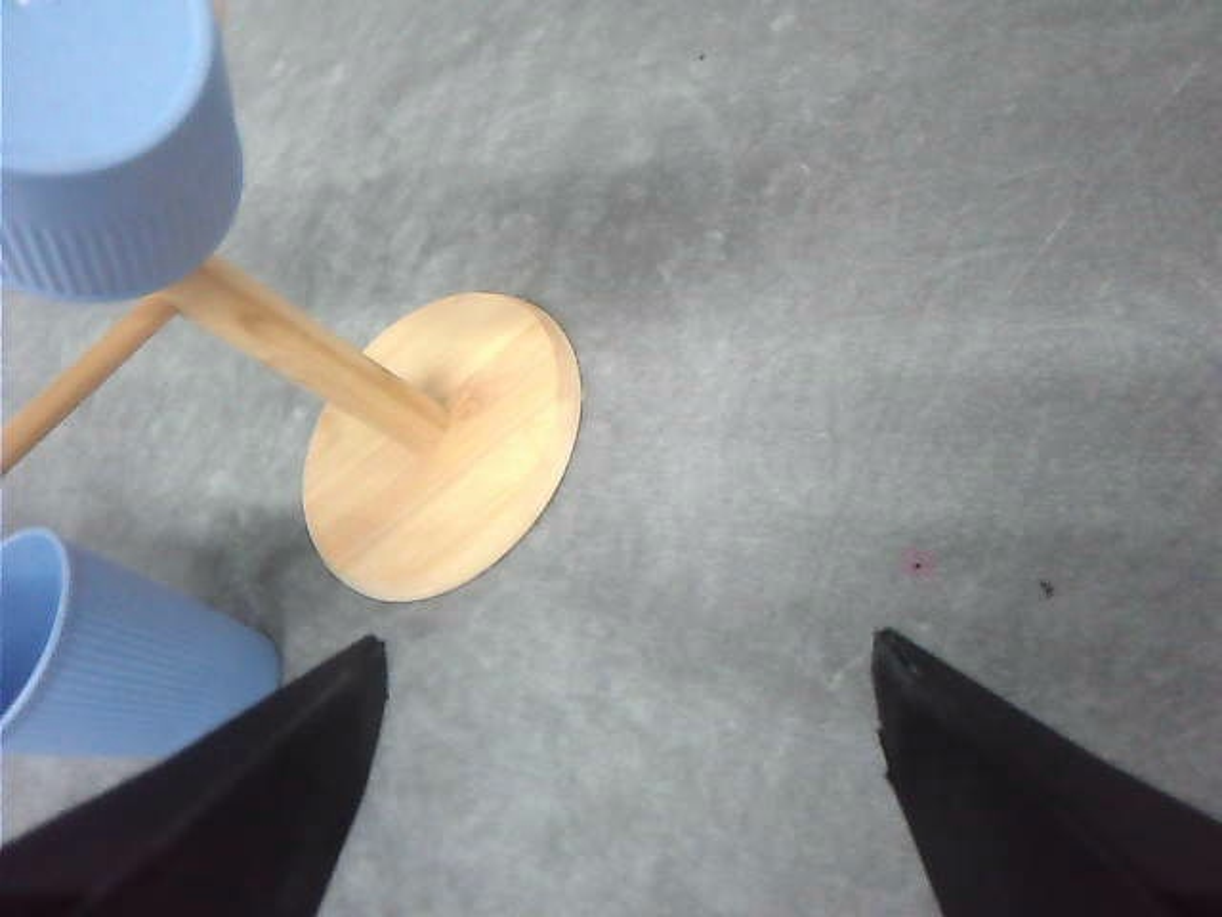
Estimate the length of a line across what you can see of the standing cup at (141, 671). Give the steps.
Physical size ≈ 7.2 cm
Edges: (141, 575), (141, 759)
Size in pixels = 759 - 575 = 184 px
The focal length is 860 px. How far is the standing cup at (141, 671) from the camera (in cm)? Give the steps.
Distance = focal length * physical size / size in pixels = 860 * 7.2 / 184 = 33.7 cm
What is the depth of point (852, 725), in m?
0.264
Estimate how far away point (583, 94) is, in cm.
45.1
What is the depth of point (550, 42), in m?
0.484
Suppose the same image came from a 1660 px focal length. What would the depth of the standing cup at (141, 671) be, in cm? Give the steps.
Distance = focal length * physical size / size in pixels = 1660 * 7.2 / 184 = 65.0 cm
